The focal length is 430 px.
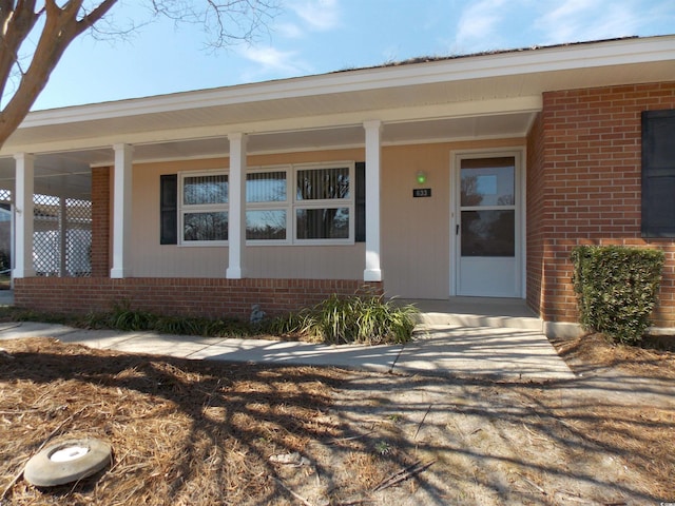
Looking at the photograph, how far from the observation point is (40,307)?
6883 mm

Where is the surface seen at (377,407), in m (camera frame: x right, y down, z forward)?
(0.28, 1.09, 3.03)

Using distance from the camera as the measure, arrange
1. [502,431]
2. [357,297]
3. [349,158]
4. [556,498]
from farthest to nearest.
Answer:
[349,158], [357,297], [502,431], [556,498]

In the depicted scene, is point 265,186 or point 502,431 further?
point 265,186

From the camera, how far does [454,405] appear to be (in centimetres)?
299

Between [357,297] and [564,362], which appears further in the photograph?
[357,297]

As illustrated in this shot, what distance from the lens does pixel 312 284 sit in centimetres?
573

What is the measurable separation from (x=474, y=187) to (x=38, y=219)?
43.5 feet

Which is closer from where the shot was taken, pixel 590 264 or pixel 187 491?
pixel 187 491

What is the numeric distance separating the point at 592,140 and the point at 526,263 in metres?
2.09

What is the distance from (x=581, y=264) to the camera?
4430 millimetres

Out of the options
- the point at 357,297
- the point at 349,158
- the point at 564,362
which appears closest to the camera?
the point at 564,362

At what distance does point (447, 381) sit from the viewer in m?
3.48

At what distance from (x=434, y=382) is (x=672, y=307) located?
3062 millimetres

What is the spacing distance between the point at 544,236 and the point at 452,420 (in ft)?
9.77

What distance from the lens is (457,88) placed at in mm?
4996

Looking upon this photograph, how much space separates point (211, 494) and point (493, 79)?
471cm

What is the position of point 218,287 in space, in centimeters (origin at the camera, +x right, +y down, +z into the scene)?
(-169, 49, 612)

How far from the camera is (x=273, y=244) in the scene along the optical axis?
7.62m

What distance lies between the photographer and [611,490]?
2.08 m

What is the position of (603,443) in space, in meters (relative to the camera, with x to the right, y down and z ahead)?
(1.53, 1.09, 2.46)

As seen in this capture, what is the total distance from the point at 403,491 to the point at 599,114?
15.1 feet

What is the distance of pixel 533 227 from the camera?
572 centimetres
